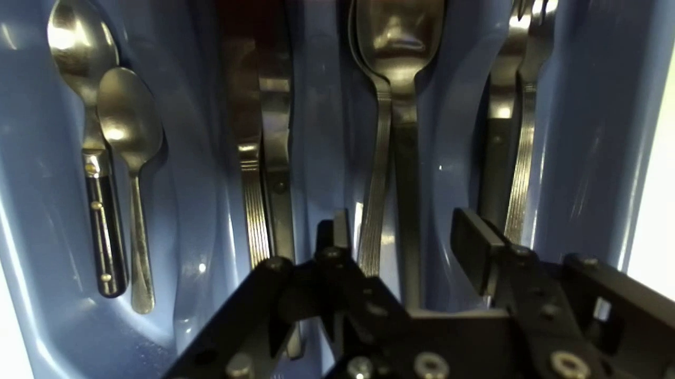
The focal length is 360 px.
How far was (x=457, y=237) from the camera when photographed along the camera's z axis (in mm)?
160

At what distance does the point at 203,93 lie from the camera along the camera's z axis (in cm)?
17.3

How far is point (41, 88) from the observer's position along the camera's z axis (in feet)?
0.533

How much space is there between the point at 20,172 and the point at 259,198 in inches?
4.01

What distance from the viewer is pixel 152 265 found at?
201 mm

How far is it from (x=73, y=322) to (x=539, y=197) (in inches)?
9.88

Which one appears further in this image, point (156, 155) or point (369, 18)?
point (156, 155)

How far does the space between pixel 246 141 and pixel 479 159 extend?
0.122 m

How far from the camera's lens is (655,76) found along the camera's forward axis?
0.148 m

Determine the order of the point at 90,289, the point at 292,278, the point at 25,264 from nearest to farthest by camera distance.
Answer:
the point at 292,278, the point at 25,264, the point at 90,289

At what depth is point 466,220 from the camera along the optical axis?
152 mm

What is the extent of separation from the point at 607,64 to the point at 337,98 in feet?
0.400

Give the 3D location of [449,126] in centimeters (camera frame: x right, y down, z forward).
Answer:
(5.9, -3.2, 18.2)

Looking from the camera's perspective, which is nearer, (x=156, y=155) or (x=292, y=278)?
(x=292, y=278)

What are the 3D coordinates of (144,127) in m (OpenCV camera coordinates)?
(-0.091, -0.030, 0.174)

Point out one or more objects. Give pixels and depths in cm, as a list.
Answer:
- dark-handled spoon [406,200]: 19.2 cm
- ribbed-handled spoon [375,210]: 19.4 cm

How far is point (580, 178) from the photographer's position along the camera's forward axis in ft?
0.591

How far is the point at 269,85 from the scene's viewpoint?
0.577ft
